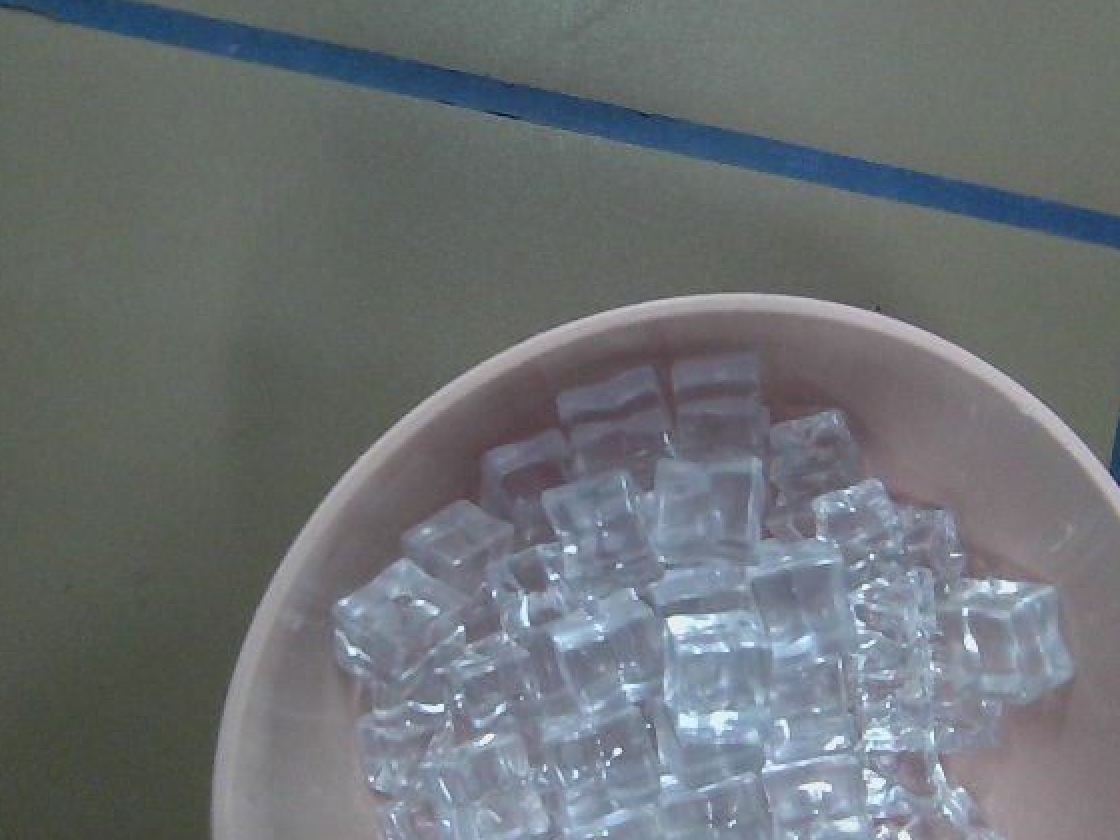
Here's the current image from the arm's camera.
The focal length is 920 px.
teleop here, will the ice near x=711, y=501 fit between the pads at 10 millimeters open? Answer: No
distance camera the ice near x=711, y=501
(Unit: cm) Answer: 21.5 centimeters
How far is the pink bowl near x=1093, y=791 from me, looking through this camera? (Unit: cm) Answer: 21.8 centimeters
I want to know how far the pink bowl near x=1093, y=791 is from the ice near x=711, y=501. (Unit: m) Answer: 0.114 meters
